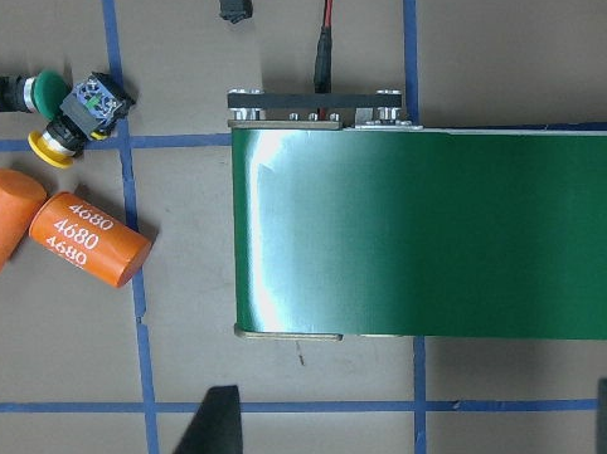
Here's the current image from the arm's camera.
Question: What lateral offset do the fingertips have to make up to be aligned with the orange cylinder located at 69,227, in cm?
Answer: Left by 24.9 centimetres.

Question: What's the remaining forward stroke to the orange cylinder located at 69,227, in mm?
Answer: 297 millimetres.

